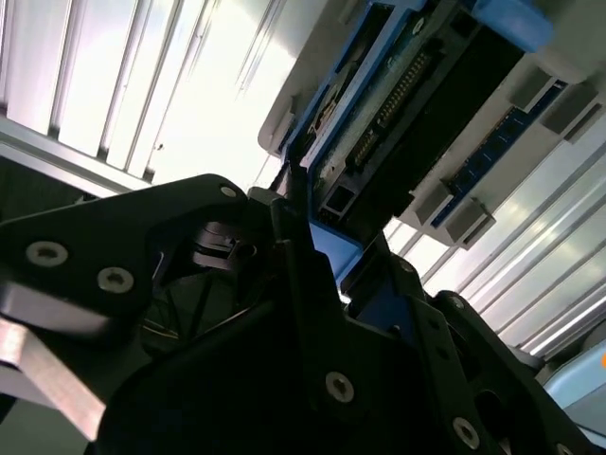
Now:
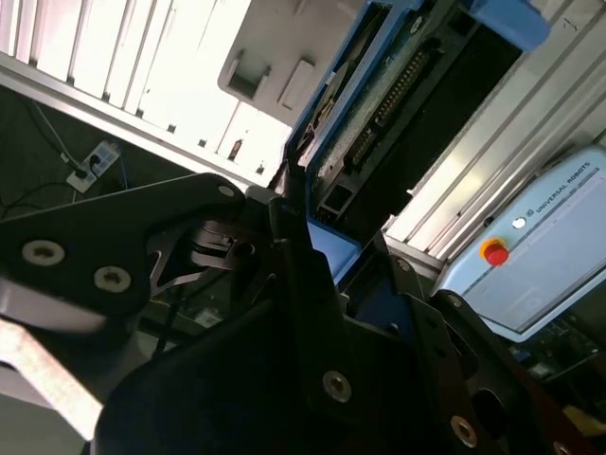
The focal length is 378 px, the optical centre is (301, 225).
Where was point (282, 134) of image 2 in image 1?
hidden
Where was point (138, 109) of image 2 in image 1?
[147, 170]
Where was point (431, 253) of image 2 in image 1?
[523, 350]
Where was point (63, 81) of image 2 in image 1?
[44, 134]
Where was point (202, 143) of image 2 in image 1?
hidden
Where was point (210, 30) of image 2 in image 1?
[252, 67]
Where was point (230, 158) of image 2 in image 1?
hidden
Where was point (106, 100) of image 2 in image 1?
[103, 159]
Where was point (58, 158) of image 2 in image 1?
hidden
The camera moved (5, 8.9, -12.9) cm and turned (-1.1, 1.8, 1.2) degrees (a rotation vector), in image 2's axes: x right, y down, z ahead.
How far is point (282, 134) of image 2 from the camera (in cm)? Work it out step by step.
In image 1: hidden, so can't triangulate
Estimated depth: about 46.7 cm
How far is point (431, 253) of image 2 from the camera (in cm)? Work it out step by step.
In image 1: (523, 350)
Lens distortion: small
With the camera's turn undone = (523, 350) rotated by (1.1, -1.8, -1.2) degrees = (508, 335)
Parallax in y = 335 - 253 = 82 px
Pixels from centre = 335 - 225 = 110 px
Depth = (focal length * move down - pixels from centre * move ahead) / parallax = (378 * 8.9 - 110 * (-12.9)) / 82 = (3364.2 - (-1419)) / 82 = 4783.2 / 82 = 58.3 cm
